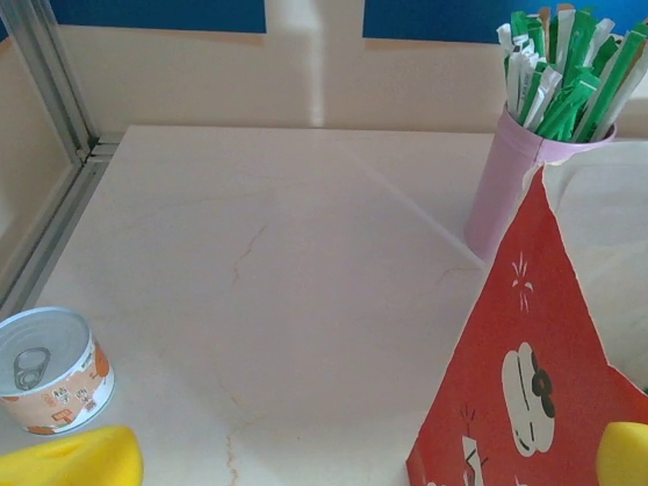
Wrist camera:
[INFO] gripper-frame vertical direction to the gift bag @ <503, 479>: down
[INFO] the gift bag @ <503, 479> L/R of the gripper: right
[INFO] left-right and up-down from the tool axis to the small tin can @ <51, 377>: 21.3 cm to the left, 12.1 cm down
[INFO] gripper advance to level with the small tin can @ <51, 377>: 17.7 cm
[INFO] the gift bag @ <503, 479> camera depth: 17.5 cm
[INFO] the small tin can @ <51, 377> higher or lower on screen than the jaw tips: higher
